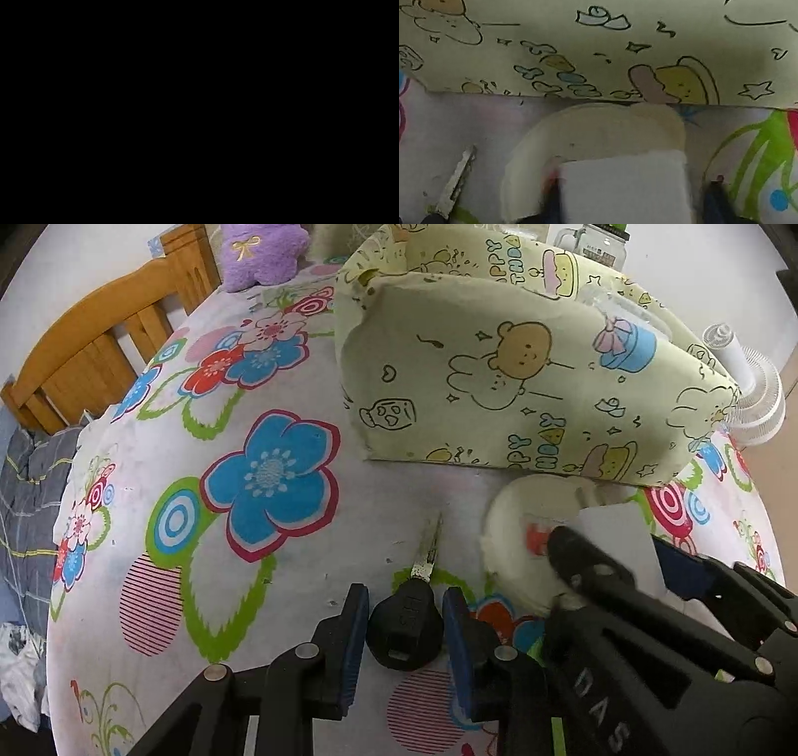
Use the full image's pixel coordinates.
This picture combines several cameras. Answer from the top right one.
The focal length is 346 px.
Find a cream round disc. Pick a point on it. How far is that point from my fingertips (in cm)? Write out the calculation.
Where the fingertips would meet: pixel (640, 197), depth: about 12.9 cm
Cream round disc: pixel (595, 145), depth: about 13.6 cm
Forward = object depth - fingertip depth = 13.6 - 12.9 = 0.7 cm
Right of the fingertips: about -1.8 cm
Down from the fingertips: about -1.9 cm
Distance = sqrt(forward^2 + right^2 + down^2) = sqrt(0.7^2 + (-1.8)^2 + (-1.9)^2) = 2.7 cm
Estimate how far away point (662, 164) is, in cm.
10.3
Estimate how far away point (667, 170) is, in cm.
10.2
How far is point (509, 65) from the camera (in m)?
0.125
